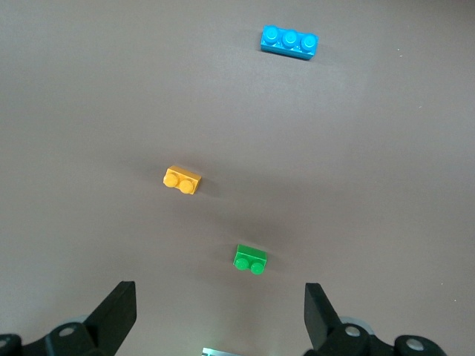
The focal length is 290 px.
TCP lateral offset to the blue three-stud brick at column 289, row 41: Right: 9.2 centimetres
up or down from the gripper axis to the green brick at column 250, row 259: Down
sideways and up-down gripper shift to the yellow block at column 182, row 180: Left: 9.7 centimetres, up: 3.0 centimetres
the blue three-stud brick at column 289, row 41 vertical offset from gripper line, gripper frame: Up: 26.5 centimetres
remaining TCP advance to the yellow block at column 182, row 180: 37.9 centimetres
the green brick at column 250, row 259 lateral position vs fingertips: Right: 3.1 centimetres
